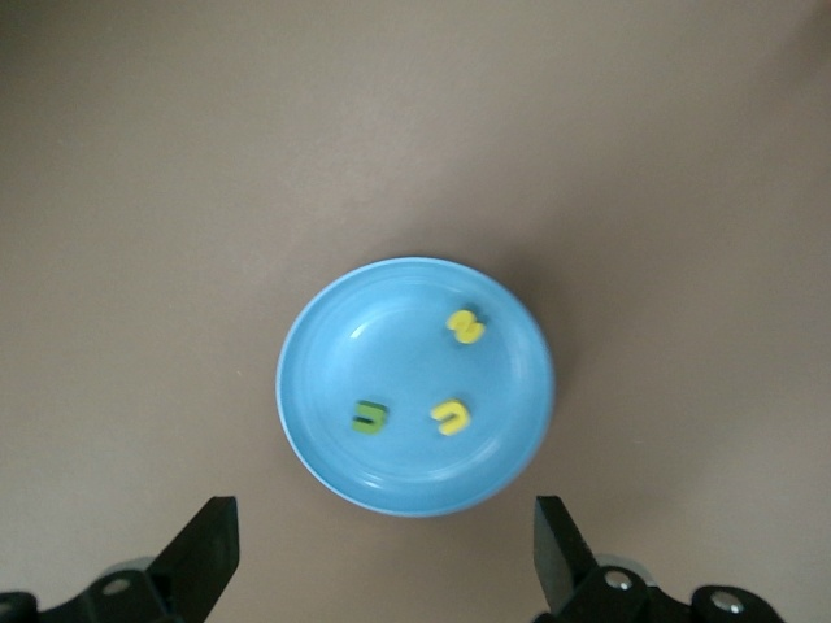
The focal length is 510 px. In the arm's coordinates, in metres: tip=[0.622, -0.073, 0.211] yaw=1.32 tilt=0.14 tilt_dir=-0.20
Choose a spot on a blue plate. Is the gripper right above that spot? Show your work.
Blue plate: pixel (373, 344)
Going straight down, the gripper lands at: (403, 334)
Gap right in the picture ≈ -0.023 m
Gap up in the picture ≈ -0.008 m
Picture right, in the arm's axes = (cos(yaw), sin(yaw)) = (cos(1.32), sin(1.32)) = (0.248, 0.969)
Picture up, in the arm's axes = (-sin(yaw), cos(yaw)) = (-0.969, 0.248)
Move = gap right × picture right + gap up × picture up = -0.023 × (0.248, 0.969) + (-0.008) × (-0.969, 0.248) = (0.002, -0.024) m
Goal = tip + move = (0.622, -0.073) + (0.002, -0.024) = (0.624, -0.097) m
Length of the move = √(0.002² + (-0.024)²) = 0.024 m
Lined up (within 0.02 m)? 0.024 ≥ 0.02, so no
